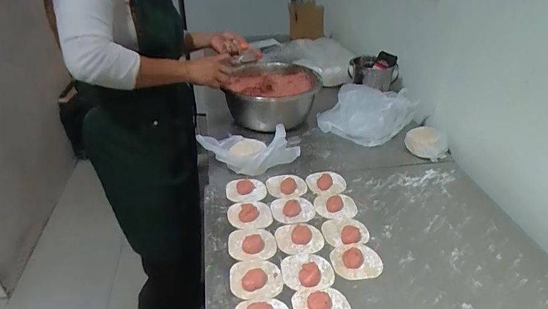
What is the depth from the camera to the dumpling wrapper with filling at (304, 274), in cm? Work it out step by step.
Opposite edges: (281, 272), (334, 272)
True size across the view ≈ 9.0 cm
Apparent size = 334 - 281 = 53 px
Focal length ≈ 390 px
Depth = focal length * true size / apparent size = 390 * 9.0 / 53 = 66.2 cm
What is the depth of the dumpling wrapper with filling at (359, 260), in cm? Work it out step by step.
Opposite edges: (330, 261), (382, 261)
True size across the view ≈ 9.1 cm
Apparent size = 382 - 330 = 52 px
Depth = focal length * true size / apparent size = 390 * 9.1 / 52 = 68.2 cm
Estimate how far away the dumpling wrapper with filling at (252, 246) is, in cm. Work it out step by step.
Opposite edges: (227, 245), (276, 243)
True size across the view ≈ 9.0 cm
Apparent size = sqrt((276 - 227)^2 + (245 - 243)^2) = 49 px
Depth = focal length * true size / apparent size = 390 * 9.0 / 49 = 71.6 cm
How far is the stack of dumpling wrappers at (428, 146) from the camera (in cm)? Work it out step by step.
Opposite edges: (404, 143), (447, 143)
True size across the view ≈ 11.0 cm
Apparent size = 447 - 404 = 43 px
Depth = focal length * true size / apparent size = 390 * 11.0 / 43 = 99.8 cm
